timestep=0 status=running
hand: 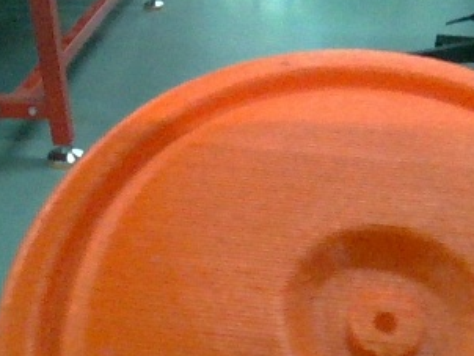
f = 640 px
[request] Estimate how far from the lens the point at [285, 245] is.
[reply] approx. 8.3 cm
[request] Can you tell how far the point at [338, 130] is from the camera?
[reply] approx. 9.1 cm
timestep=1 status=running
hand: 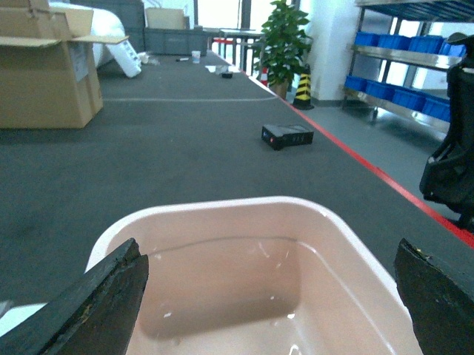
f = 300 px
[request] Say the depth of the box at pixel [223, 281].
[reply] approx. 34.4 cm
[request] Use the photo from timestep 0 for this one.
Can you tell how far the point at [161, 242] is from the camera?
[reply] approx. 8.5 cm
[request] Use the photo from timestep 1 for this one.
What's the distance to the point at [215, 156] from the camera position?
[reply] approx. 79.7 cm
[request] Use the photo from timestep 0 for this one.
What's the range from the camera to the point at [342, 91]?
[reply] approx. 9.4 cm
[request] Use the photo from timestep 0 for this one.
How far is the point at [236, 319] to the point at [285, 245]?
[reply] approx. 1.2 cm
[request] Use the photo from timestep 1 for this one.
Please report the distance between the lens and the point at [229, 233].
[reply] approx. 32.1 cm
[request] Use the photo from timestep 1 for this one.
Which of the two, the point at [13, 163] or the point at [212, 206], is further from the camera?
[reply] the point at [13, 163]
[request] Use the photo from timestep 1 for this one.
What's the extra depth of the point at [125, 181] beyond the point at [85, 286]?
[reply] approx. 58.1 cm
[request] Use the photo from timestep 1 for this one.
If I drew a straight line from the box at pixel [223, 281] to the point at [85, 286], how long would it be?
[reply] approx. 28.4 cm
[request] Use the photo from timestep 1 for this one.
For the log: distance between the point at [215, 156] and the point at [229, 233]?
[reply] approx. 49.6 cm
